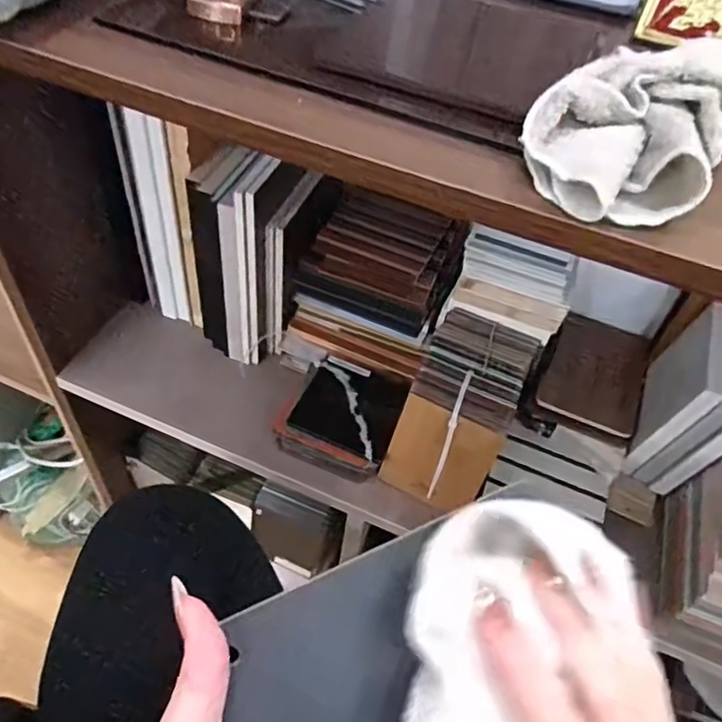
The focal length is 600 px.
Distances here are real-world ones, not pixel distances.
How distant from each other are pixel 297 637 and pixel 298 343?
468 millimetres

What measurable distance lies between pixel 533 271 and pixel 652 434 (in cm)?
20.1

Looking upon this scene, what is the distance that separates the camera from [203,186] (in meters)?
0.543

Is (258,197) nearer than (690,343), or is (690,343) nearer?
(258,197)

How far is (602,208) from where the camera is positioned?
0.934 ft

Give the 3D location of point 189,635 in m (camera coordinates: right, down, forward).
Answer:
(-0.065, 0.103, 0.222)

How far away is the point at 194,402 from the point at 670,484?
0.500m

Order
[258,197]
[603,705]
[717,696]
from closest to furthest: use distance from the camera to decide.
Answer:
[603,705]
[258,197]
[717,696]

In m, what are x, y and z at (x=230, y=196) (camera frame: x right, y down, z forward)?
(-0.115, -0.145, 0.530)

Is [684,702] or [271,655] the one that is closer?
[271,655]

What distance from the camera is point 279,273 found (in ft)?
2.023

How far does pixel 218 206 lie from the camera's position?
21.04 inches

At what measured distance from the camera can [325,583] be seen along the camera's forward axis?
9.50 inches

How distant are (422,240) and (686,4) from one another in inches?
11.17

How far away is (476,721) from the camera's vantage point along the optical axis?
199 mm

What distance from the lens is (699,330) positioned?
590mm

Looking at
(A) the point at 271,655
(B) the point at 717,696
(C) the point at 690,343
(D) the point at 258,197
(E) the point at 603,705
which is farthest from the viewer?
(B) the point at 717,696

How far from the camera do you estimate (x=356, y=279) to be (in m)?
0.650

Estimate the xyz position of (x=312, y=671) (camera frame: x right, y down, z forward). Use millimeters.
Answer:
(-20, 125, 239)

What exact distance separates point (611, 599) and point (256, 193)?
0.425 metres

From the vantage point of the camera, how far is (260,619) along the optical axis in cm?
23.5

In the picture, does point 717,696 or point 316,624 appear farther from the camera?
point 717,696

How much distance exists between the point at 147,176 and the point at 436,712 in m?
0.539
